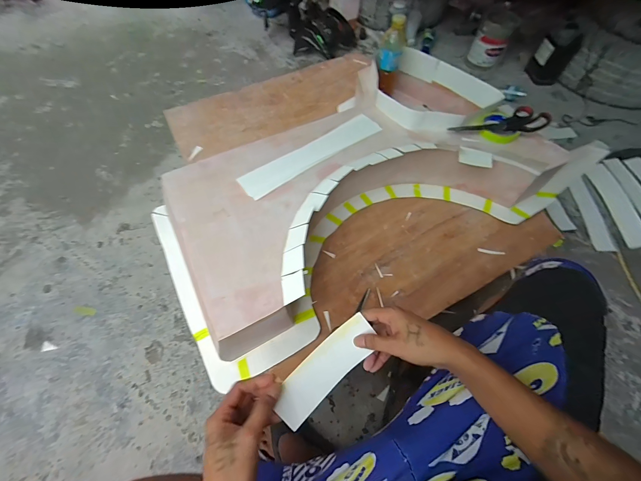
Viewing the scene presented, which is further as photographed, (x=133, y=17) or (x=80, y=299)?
(x=133, y=17)

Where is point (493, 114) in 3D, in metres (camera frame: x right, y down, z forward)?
(0.438, -0.317, 0.691)

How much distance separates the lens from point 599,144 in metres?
1.167

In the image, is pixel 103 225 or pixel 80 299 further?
pixel 103 225

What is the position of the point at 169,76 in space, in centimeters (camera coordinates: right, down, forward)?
(-77.8, -84.5, 141.3)

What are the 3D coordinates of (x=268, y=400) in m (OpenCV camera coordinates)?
(-0.064, 0.197, 0.336)

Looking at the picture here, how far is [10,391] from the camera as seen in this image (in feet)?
2.395

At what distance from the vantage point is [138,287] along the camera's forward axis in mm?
864

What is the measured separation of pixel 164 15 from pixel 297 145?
1854 mm

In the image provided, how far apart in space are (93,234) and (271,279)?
0.854 metres

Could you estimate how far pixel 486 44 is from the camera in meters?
1.327

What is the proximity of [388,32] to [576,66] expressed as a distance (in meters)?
1.188

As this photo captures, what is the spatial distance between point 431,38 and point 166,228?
5.397ft

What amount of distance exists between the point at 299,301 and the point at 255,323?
6.17 inches

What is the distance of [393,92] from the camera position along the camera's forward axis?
86.6cm

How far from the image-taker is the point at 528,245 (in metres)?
0.663

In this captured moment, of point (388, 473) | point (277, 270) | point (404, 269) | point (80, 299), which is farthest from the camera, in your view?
point (80, 299)

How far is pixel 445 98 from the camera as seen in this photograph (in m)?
0.775

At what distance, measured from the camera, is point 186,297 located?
0.594 m

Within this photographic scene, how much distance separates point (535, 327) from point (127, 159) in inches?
55.67

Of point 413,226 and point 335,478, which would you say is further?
point 413,226

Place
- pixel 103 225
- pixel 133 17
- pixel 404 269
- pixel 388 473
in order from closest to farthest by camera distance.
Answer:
pixel 388 473 < pixel 404 269 < pixel 103 225 < pixel 133 17

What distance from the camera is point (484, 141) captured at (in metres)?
0.646
